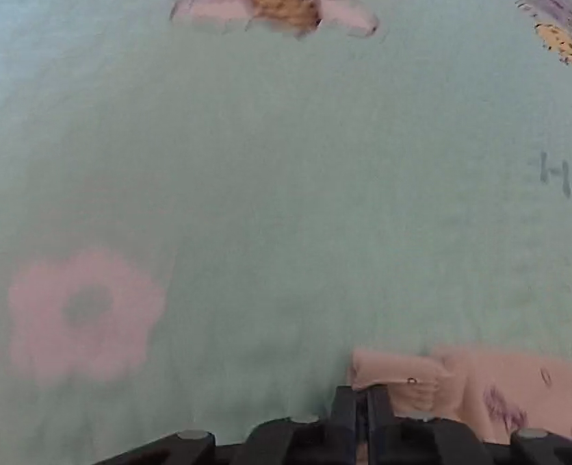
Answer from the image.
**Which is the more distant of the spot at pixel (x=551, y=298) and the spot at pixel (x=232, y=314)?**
The spot at pixel (x=551, y=298)

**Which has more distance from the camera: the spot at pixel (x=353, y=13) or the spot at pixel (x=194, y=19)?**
The spot at pixel (x=353, y=13)

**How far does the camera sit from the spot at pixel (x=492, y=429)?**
About 5.7 inches

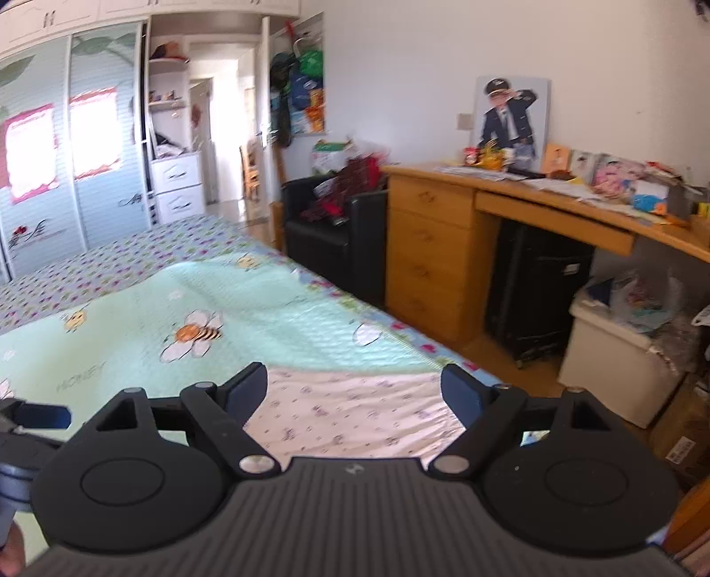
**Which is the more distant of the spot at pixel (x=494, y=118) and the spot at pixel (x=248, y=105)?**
The spot at pixel (x=248, y=105)

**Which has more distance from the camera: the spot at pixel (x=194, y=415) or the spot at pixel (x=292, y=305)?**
The spot at pixel (x=292, y=305)

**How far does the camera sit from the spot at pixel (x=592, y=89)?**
About 35.7 inches

